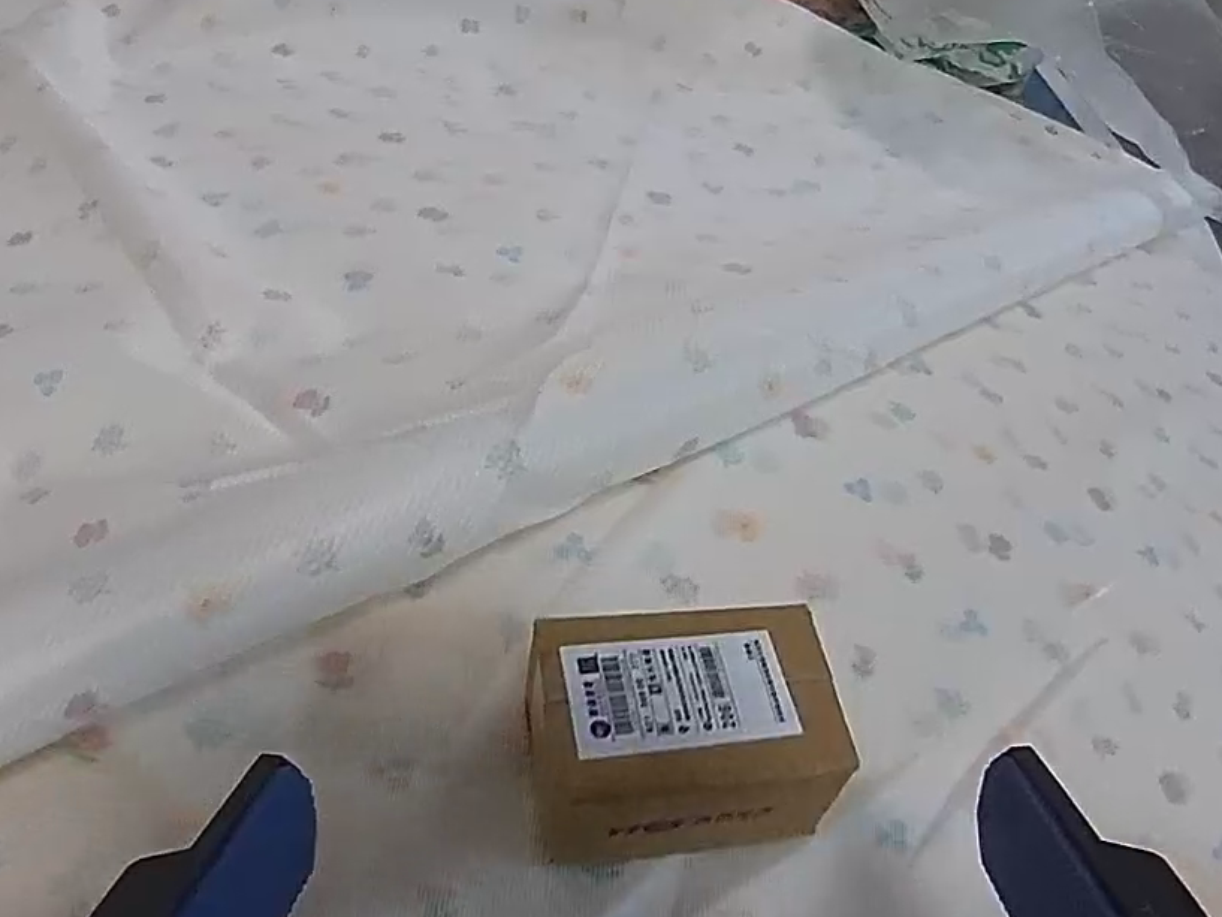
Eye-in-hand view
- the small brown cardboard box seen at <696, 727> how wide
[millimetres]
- 47 mm.
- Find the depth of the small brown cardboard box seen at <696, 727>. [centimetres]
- 13.0 cm.
